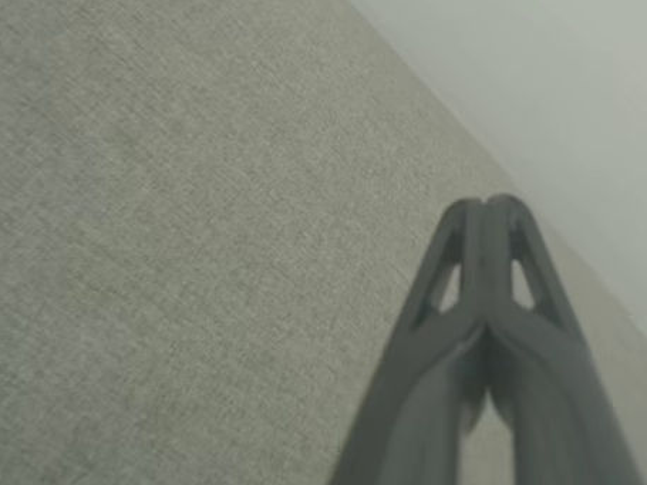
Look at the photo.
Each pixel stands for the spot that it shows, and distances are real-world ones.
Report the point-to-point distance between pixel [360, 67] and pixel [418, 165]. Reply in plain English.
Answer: The segment joining pixel [360, 67] and pixel [418, 165] has a length of 0.060 m.
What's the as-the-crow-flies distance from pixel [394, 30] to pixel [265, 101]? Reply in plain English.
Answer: The segment joining pixel [394, 30] and pixel [265, 101] has a length of 0.346 m.
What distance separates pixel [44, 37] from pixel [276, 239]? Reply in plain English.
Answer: The segment joining pixel [44, 37] and pixel [276, 239] has a length of 0.094 m.
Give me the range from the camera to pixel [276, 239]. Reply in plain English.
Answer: The range from the camera to pixel [276, 239] is 0.259 m.
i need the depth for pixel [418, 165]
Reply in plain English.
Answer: Along the camera's viewing axis, pixel [418, 165] is 0.358 m out.
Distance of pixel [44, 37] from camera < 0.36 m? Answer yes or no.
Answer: Yes
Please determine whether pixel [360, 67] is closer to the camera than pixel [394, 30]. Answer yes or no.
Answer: Yes
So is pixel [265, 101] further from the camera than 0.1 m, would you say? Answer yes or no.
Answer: Yes
